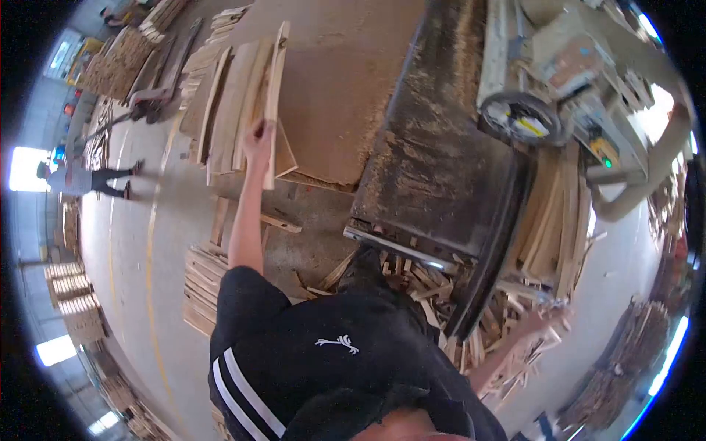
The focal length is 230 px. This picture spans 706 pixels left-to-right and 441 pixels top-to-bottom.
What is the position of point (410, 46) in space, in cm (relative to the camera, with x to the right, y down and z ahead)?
(17.3, -54.3, 58.3)

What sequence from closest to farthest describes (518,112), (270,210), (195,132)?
(518,112)
(195,132)
(270,210)

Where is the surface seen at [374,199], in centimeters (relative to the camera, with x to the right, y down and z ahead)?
(4.3, -3.3, 60.7)

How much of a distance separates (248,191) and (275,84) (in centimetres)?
27.3

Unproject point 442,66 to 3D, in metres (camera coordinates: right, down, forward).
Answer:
(0.269, -0.461, 0.572)

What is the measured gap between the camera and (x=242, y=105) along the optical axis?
54.4cm

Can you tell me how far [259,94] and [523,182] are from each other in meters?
0.83

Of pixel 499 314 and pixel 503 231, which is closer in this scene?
pixel 503 231

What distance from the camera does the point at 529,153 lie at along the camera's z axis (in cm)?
53.0

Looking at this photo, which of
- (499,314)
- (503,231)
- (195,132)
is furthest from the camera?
(499,314)

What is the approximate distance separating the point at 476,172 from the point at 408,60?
40.5 centimetres

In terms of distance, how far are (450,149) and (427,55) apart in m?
0.33

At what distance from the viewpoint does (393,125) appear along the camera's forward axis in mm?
593

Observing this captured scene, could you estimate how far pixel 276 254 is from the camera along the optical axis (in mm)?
1492

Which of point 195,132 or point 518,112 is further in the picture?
point 195,132

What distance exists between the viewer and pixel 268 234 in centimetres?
154.2

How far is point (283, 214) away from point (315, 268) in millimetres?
428

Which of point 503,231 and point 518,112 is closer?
point 518,112

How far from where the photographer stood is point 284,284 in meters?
1.40

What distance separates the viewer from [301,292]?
4.454 ft

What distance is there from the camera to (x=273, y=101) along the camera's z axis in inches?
18.85

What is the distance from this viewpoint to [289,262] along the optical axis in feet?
4.83

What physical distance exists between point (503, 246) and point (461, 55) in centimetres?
62.5
